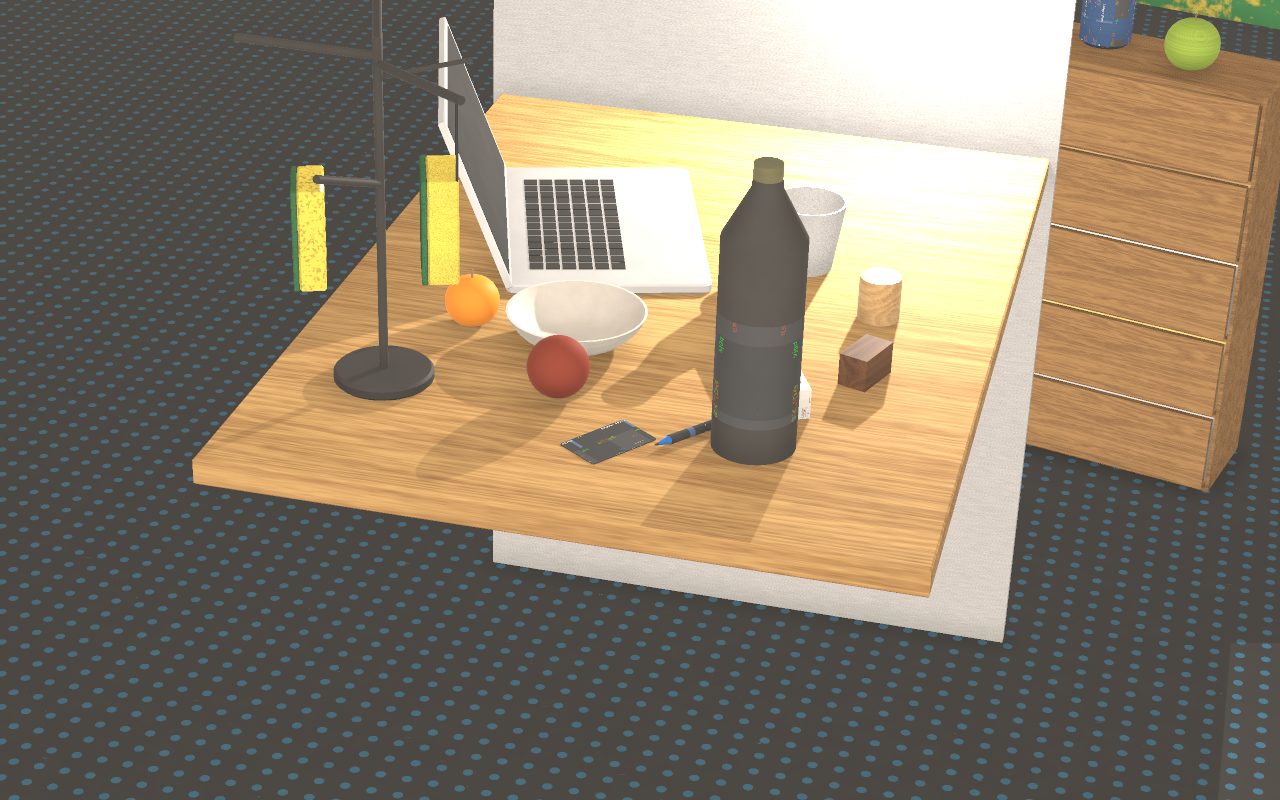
Q: Can you tell me whether pixel x=796, y=421 or the laptop at x=572, y=209 is closer to the camera?
a) the laptop at x=572, y=209
b) pixel x=796, y=421
A: b) pixel x=796, y=421
Q: I'm wondering how far pixel x=751, y=674 is from the cylinder at x=879, y=296.
a) 0.89 metres
b) 0.44 metres
c) 0.31 metres
d) 0.63 metres
A: a) 0.89 metres
Q: Depth to pixel x=434, y=138, please.
a) 5.27 metres
b) 2.67 metres
A: a) 5.27 metres
Q: How far away from the viewer does the cylinder at x=879, y=296 sit?
a) 5.42 metres
b) 2.82 metres
A: b) 2.82 metres
